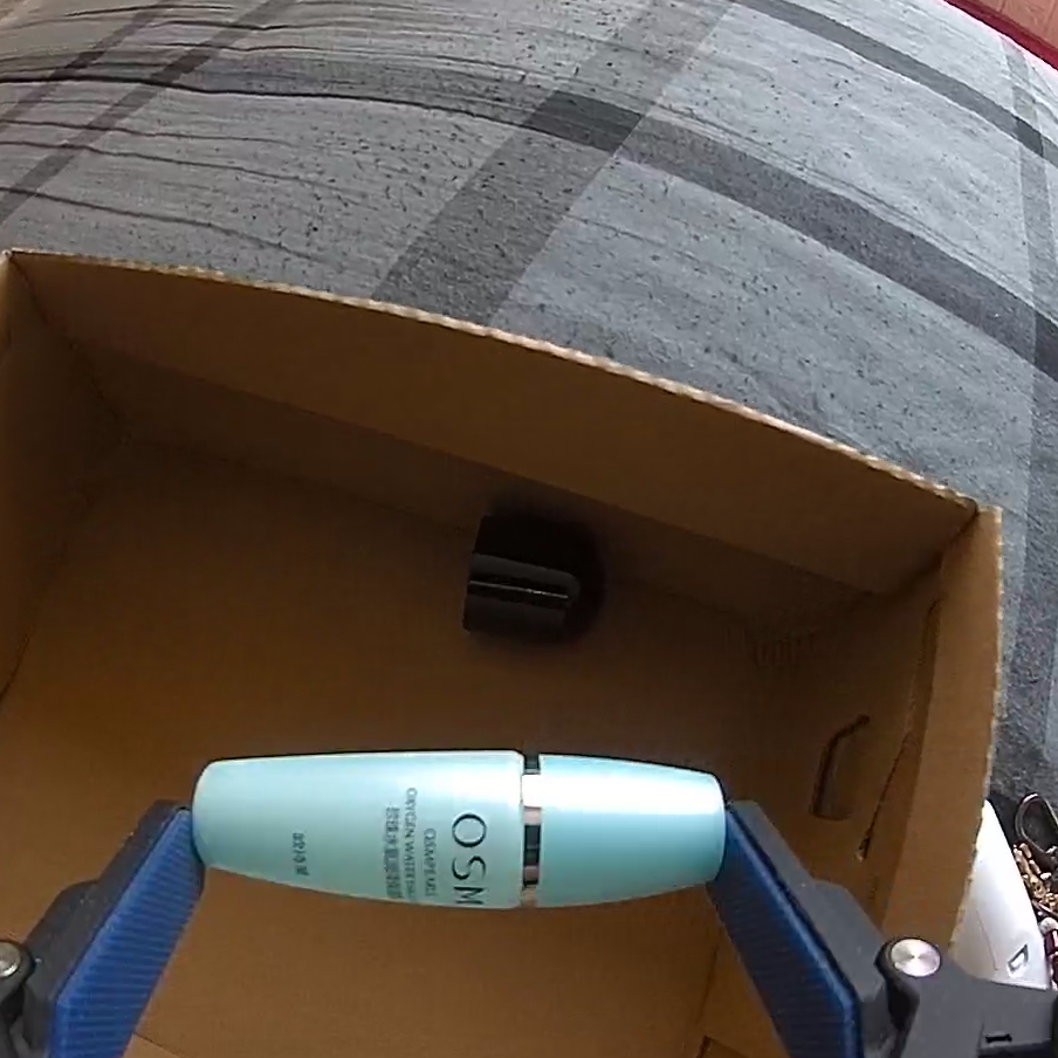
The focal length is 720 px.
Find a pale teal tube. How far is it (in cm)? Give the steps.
Pixel: (434, 829)
Opposite edges: (458, 751), (458, 905)
Apparent span = 905 − 751 = 154 px
Real span ≈ 2.4 cm
Depth = focal length × real span ÷ apparent span = 720 × 2.4 ÷ 154 = 11.2 cm
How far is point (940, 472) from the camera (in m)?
0.269
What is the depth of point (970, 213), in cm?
33.3
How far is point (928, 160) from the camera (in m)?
0.347
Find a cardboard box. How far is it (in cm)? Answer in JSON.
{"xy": [187, 513], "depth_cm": 26.5}
